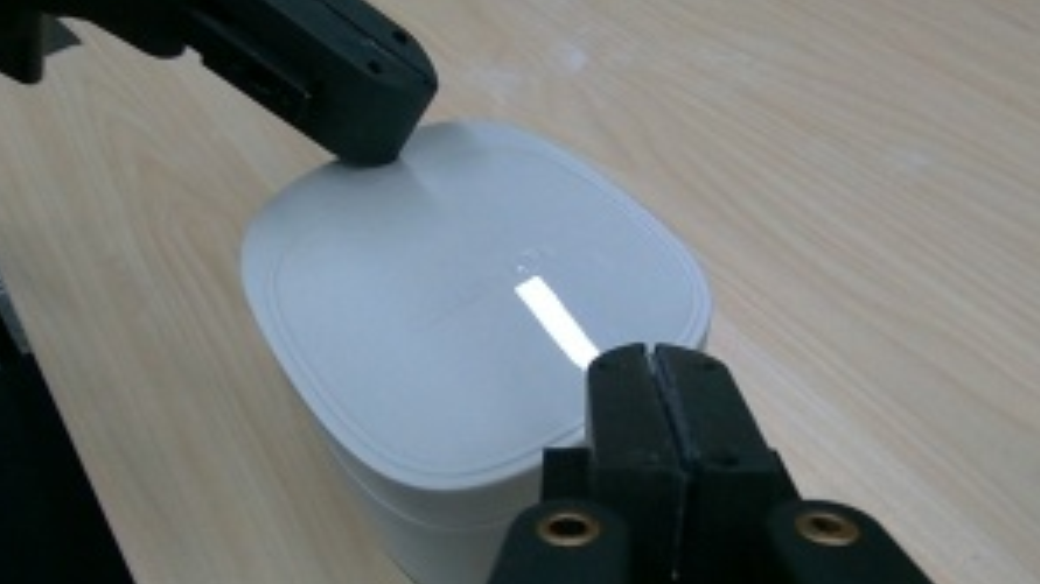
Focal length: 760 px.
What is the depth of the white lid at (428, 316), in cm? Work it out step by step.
Actual span ~ 7.2 cm
Edge pixels: (309, 400), (614, 187)
Apparent span = sqrt((614 - 309)**2 + (400 - 187)**2) = 372 px
Distance = focal length * actual span / apparent span = 760 * 7.2 / 372 = 14.7 cm
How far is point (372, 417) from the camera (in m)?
0.122
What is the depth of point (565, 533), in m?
0.071
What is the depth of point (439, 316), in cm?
13.5
